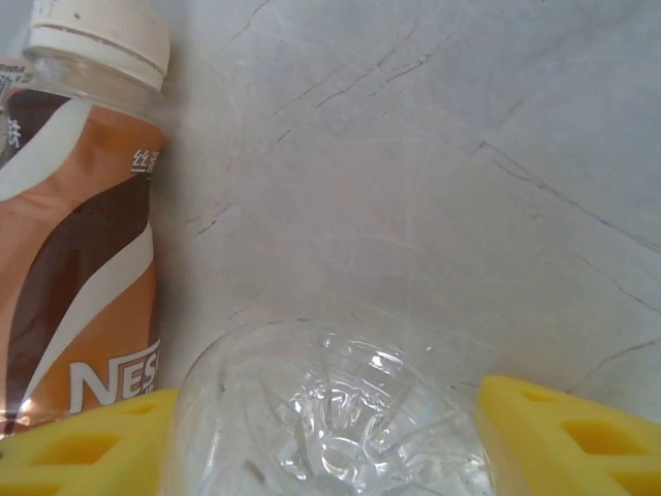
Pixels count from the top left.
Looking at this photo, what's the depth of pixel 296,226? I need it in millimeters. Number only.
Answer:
110
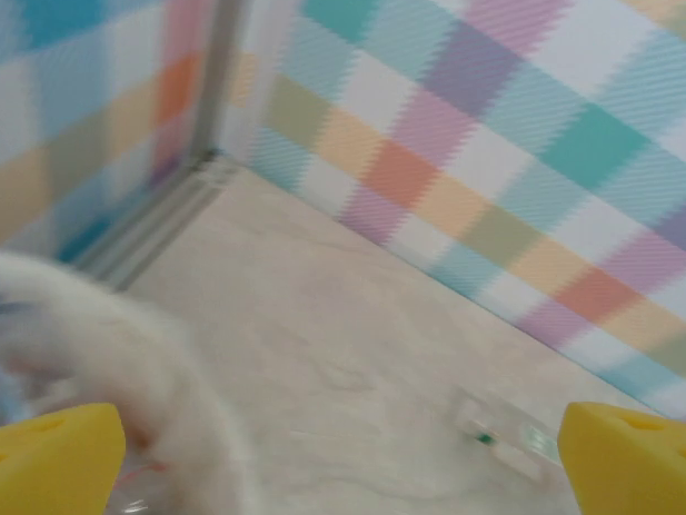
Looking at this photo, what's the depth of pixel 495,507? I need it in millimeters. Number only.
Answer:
533
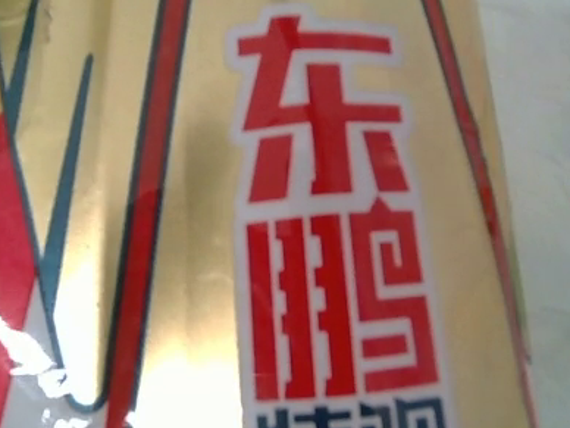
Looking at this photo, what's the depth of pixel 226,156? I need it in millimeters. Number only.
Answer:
63
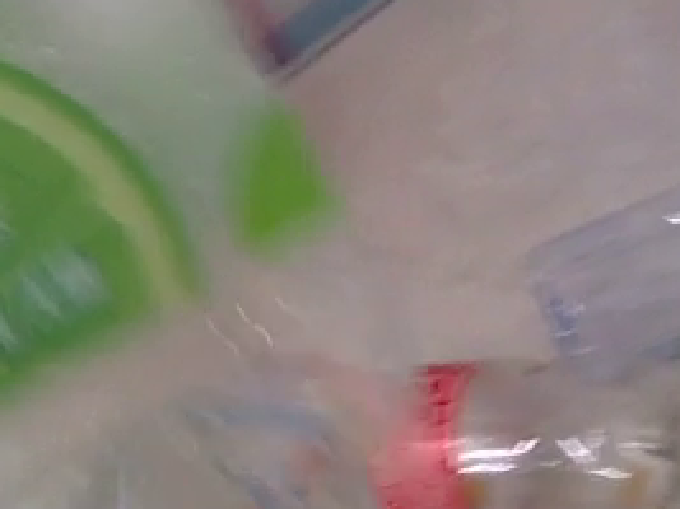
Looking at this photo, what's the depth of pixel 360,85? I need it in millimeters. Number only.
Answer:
585
